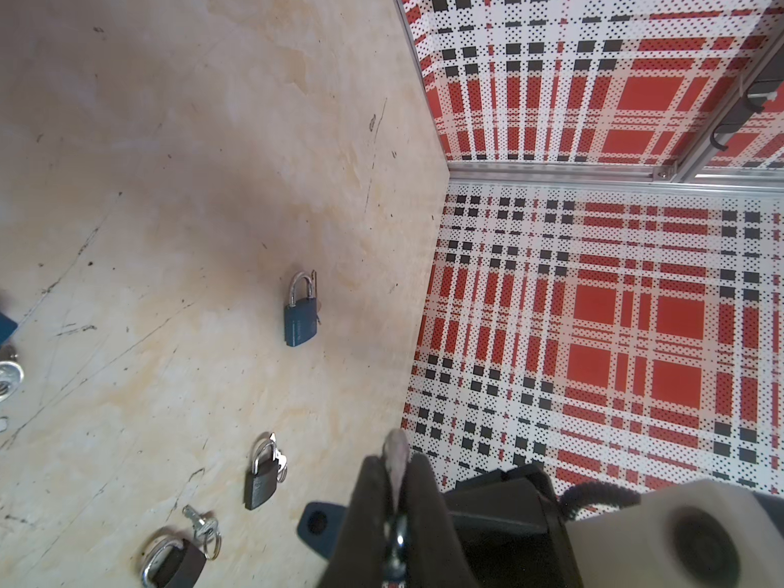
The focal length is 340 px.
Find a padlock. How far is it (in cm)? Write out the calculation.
Location: (301, 309)
Edge pixels: (301, 272), (301, 343)
Size in the image = 343 - 272 = 71 px
Actual size ≈ 6.3 cm
Distance = focal length * actual size / size in the image = 340 * 6.3 / 71 = 30.2 cm
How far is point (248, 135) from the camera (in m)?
0.25
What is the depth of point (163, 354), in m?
0.21
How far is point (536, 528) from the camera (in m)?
0.15
